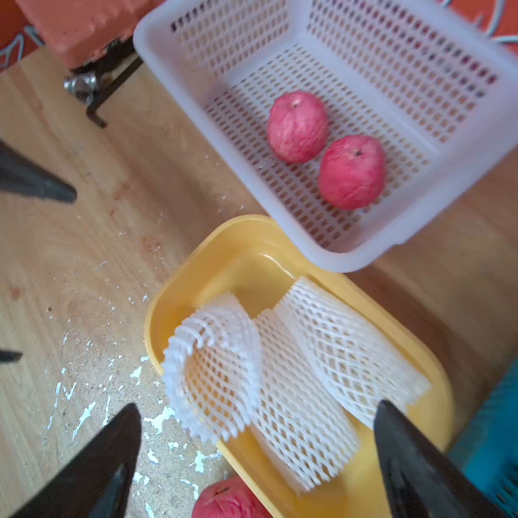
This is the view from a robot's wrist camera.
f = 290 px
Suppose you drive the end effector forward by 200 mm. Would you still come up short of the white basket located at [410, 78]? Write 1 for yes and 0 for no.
1
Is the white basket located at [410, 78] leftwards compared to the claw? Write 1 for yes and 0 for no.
0
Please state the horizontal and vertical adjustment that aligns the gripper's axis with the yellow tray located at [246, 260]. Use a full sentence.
The gripper should go 2 cm to the left and 7 cm down.
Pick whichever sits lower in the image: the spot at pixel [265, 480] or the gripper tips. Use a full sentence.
In the image, the spot at pixel [265, 480] appears lower than the gripper tips.
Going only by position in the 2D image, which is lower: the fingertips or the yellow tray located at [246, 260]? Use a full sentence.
In the 2D image, the fingertips appear lower than the yellow tray located at [246, 260].
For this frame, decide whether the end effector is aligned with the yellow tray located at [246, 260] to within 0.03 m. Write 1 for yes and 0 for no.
0
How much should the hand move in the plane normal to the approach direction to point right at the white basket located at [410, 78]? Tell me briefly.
It's 19 cm to the right and 11 cm up.
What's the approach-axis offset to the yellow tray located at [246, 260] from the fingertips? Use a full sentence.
The forward distance from the fingertips along the approach axis to the yellow tray located at [246, 260] is 23 cm.
